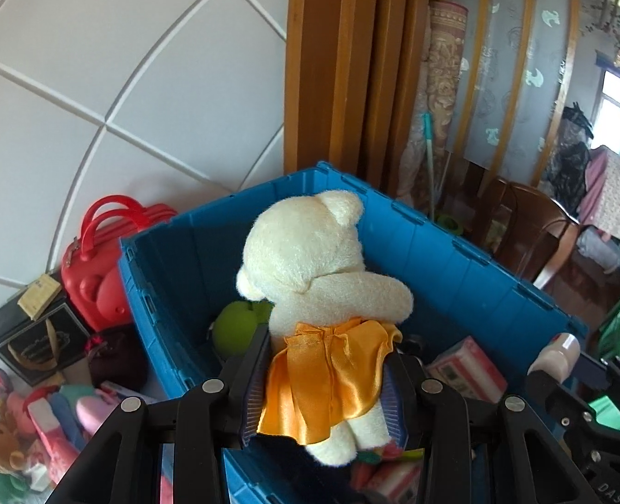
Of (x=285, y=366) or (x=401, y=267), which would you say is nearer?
(x=285, y=366)

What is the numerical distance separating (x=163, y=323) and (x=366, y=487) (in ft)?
1.136

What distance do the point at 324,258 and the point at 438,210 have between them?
1499mm

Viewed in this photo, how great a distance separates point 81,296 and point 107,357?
130mm

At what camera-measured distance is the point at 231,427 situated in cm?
6.5

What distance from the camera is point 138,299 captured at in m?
0.289

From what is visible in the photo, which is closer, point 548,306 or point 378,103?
point 548,306

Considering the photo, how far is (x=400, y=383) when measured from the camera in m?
0.078

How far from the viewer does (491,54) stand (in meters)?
0.878

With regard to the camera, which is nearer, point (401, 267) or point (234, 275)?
point (401, 267)

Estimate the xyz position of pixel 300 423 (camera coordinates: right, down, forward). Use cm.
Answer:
(-0.4, 5.9, 8.6)

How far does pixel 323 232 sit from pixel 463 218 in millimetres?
1507

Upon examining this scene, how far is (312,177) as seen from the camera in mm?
562

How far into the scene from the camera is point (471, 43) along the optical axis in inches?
34.46

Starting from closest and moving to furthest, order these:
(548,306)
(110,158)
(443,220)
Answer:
(548,306) < (110,158) < (443,220)

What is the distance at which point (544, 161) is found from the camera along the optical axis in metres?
0.905

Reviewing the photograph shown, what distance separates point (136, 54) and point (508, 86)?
139.2cm

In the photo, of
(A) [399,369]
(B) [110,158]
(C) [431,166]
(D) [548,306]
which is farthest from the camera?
(C) [431,166]

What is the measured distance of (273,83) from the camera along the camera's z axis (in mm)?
664

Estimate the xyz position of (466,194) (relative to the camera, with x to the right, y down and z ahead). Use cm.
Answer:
(87.9, -32.7, 141.2)

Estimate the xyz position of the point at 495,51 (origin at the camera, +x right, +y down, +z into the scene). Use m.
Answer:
(0.835, -0.933, 0.854)

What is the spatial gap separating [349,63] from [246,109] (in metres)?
0.287

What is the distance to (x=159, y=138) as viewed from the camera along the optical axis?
0.545 meters
